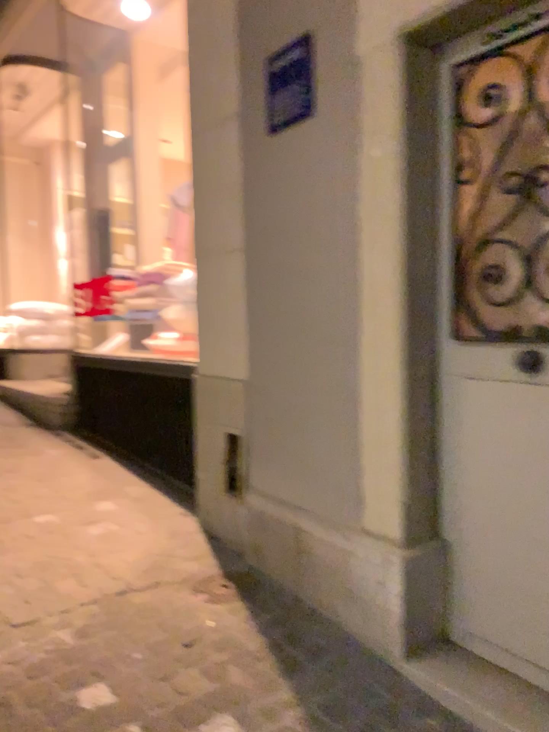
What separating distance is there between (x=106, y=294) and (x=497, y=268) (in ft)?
9.89

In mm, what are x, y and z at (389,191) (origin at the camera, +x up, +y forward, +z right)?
(498, 1835, 346)

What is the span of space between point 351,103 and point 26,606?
2000 millimetres

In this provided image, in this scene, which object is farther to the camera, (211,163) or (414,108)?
(211,163)

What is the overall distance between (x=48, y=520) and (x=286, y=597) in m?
1.20

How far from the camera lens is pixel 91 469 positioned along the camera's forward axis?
3.45 m

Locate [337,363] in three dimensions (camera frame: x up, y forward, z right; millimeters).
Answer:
(-17, 2045, 214)

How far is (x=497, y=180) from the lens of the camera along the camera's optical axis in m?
1.64

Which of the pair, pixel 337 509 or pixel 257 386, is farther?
pixel 257 386

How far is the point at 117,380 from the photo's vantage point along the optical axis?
3.88 metres

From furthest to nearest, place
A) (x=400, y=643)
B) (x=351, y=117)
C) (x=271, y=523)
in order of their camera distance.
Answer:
(x=271, y=523) → (x=351, y=117) → (x=400, y=643)

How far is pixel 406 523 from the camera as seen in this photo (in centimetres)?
189

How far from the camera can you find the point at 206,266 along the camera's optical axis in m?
2.55

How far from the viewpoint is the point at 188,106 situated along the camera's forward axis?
2.57 meters

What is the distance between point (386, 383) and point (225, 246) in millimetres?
961

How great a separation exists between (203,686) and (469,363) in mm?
1184

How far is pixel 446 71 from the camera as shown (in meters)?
1.71

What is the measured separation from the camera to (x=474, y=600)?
5.86 ft

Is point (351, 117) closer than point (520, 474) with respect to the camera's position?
No

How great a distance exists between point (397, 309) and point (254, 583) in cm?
119

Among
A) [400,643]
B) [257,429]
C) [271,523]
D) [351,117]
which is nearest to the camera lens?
[400,643]

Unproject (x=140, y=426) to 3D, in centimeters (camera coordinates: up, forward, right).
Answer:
(-41, 370, -80)

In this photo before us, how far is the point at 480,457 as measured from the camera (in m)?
1.76
